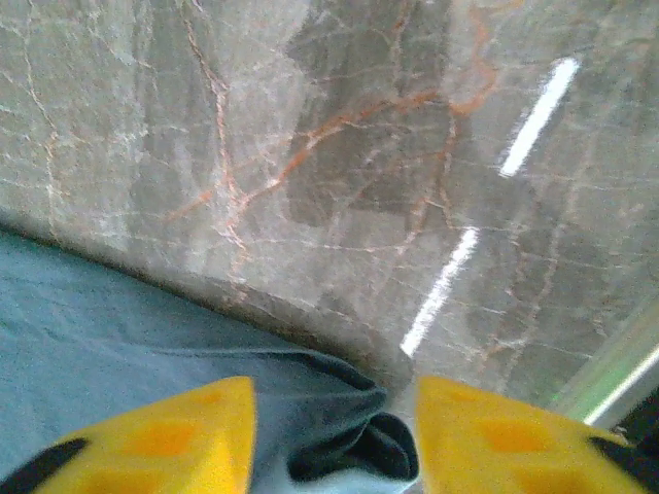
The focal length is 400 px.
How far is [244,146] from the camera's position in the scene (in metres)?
0.12

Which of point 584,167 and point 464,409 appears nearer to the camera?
point 464,409

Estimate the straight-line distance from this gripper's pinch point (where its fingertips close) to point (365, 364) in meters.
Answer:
0.06

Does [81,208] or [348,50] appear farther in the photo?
[81,208]

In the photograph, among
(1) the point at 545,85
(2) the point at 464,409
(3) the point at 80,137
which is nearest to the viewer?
(2) the point at 464,409

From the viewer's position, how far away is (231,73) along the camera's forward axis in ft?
0.36

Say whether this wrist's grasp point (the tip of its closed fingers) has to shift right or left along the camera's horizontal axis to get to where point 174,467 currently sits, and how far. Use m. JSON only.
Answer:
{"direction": "left", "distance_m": 0.023}

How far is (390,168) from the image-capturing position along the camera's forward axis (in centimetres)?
11.6

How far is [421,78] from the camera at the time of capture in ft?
0.34

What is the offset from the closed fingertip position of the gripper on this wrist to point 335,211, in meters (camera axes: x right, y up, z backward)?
(0.000, 0.045, -0.031)

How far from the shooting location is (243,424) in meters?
0.08

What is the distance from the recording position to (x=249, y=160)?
0.12 metres

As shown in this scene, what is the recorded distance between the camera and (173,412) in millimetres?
73

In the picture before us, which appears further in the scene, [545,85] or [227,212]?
[227,212]

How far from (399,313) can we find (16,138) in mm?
136

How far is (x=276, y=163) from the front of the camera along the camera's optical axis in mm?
120

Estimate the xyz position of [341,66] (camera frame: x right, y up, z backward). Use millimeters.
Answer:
(2, 46, -105)

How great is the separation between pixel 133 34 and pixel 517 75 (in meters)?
0.10

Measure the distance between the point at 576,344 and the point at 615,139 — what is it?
0.07 metres

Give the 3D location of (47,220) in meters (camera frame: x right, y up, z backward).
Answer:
(-0.100, 0.008, -0.139)

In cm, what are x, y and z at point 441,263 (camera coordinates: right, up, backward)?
(3.4, -0.7, -12.9)

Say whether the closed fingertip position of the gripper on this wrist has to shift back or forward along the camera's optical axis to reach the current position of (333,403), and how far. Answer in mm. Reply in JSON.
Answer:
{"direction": "forward", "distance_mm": 44}

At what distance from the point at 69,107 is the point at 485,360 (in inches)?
6.28

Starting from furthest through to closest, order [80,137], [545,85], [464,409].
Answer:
1. [80,137]
2. [545,85]
3. [464,409]

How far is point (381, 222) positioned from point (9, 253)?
0.422 feet

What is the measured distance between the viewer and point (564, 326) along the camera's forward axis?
134mm
